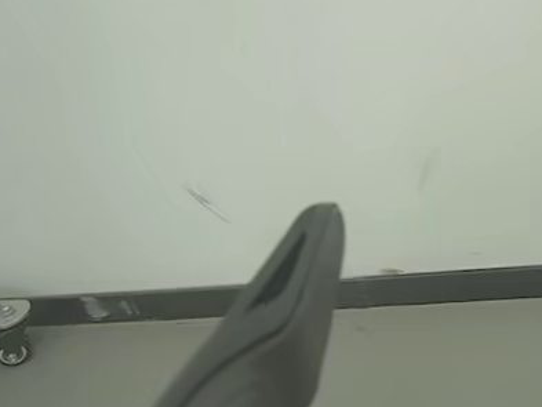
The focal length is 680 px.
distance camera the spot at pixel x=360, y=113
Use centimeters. It's 67.0 centimeters away.
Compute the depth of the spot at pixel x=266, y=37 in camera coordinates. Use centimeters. Maybe 65.1 centimeters.
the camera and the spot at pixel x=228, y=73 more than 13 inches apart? Yes
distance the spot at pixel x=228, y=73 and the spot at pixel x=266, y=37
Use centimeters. Just about 5.9 centimeters.
